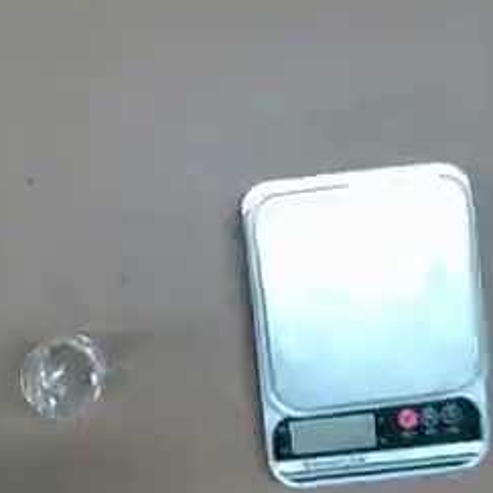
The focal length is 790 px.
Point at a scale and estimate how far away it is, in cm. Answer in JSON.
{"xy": [364, 258], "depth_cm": 49.5}
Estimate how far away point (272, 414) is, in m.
0.52
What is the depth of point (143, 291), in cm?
53.2
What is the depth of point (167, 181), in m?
0.53
